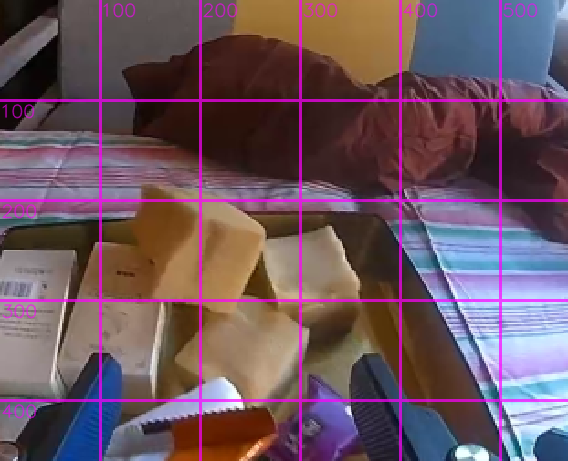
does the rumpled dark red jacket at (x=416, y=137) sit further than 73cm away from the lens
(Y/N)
N

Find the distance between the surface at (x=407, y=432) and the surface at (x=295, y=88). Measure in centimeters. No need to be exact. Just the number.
39

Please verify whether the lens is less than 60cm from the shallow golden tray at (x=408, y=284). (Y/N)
Y

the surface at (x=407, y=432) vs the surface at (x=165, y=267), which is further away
surface at (x=165, y=267)

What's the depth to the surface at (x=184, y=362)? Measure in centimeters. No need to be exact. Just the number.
25

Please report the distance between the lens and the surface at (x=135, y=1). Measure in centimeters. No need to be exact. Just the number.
86

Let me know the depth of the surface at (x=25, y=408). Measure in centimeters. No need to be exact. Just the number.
20

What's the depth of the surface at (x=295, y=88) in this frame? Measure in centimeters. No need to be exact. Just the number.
44

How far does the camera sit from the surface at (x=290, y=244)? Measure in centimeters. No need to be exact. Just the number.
33

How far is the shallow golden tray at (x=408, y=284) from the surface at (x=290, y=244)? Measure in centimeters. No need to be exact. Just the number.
9

